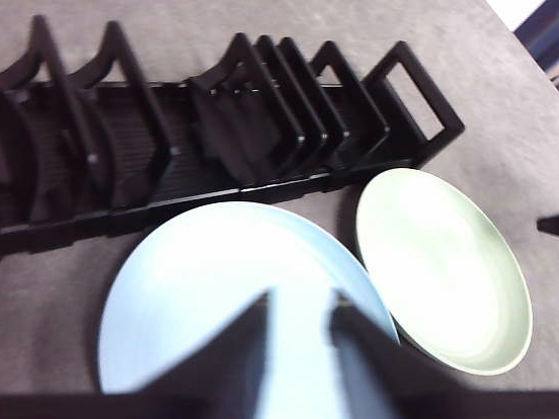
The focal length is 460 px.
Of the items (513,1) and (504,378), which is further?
(513,1)

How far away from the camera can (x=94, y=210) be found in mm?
283

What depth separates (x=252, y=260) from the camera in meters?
0.338

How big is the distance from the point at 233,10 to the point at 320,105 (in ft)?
0.692

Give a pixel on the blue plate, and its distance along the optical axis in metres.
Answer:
(225, 282), 0.321 metres

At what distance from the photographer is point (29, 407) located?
57 millimetres

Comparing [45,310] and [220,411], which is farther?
[45,310]

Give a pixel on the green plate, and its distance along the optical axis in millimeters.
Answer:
(442, 261), 438 millimeters

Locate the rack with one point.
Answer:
(174, 140)

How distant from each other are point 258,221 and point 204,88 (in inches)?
4.82

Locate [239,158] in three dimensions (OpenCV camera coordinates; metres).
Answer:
(-0.031, -0.040, 0.359)

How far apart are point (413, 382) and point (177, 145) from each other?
0.312 metres

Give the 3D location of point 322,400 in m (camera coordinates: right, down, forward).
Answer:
(0.029, 0.127, 0.304)

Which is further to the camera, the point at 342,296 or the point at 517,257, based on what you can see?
the point at 517,257

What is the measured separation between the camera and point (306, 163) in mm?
357

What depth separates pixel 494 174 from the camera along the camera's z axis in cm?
58.2

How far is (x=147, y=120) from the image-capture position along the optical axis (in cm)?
27.5

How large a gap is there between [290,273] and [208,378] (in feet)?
0.874

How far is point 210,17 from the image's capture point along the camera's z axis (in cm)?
47.4

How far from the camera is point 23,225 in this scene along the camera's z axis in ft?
0.862
